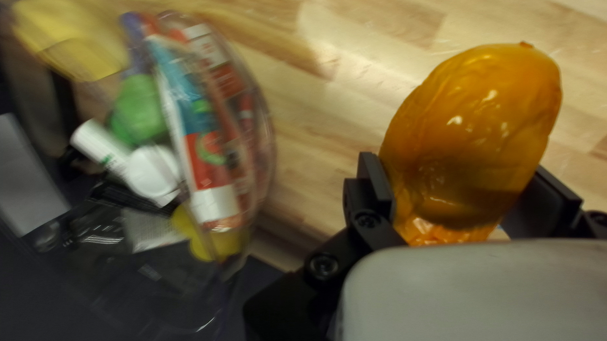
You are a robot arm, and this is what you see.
Q1. Suppose two copies of the yellow fruit at pixel (473,122) slid sideways at the same speed in opposite directions. Which way, left or right, is the one that exits the photo last going?
A1. Left.

Q2. If a robot mixed up left and right and fetched what it thought was the left one of the white cap at pixel (152,172) and the yellow fruit at pixel (473,122) in this image, which would it bring, the white cap at pixel (152,172) or the yellow fruit at pixel (473,122)?
A2. The yellow fruit.

Q3. Would the lens need a shorter focus distance for the yellow fruit at pixel (473,122) than for the white cap at pixel (152,172)?
A3. Yes.

